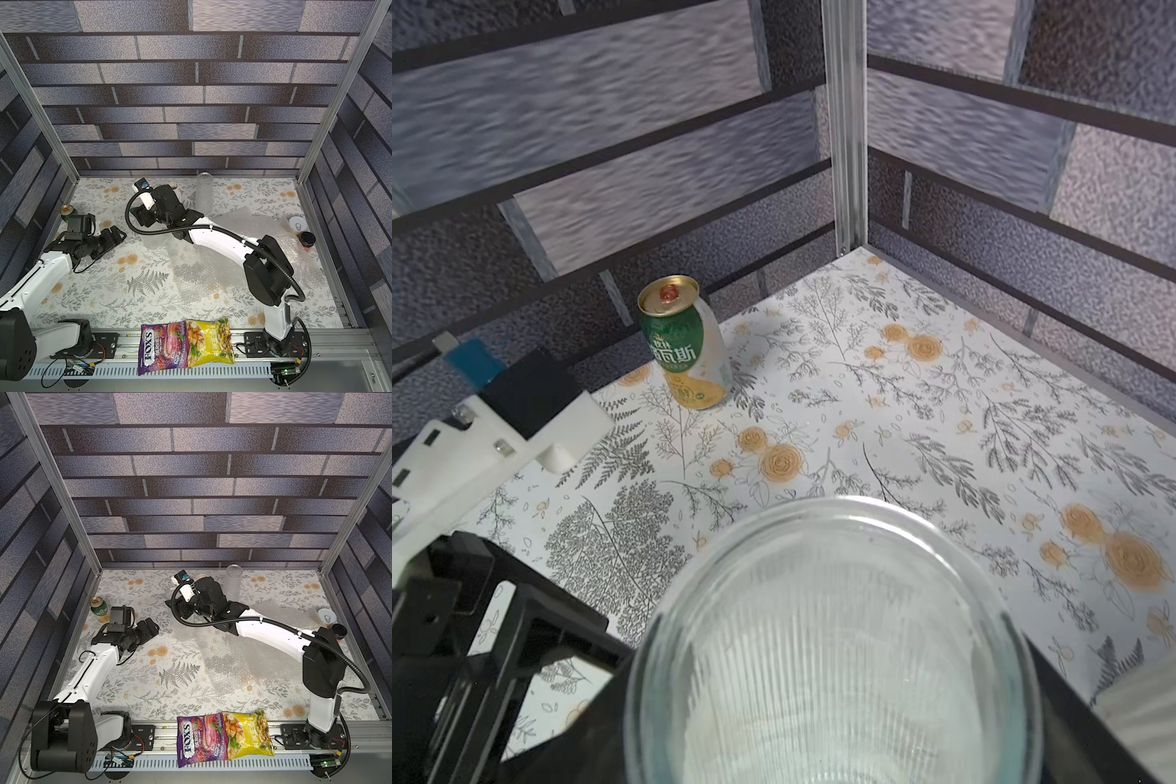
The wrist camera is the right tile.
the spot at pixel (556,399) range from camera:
20 centimeters
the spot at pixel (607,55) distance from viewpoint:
40 centimeters
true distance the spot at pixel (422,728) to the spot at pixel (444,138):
40 centimeters
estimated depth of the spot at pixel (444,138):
38 centimeters
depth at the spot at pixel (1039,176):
40 centimeters
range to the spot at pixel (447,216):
40 centimeters
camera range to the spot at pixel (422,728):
14 centimeters
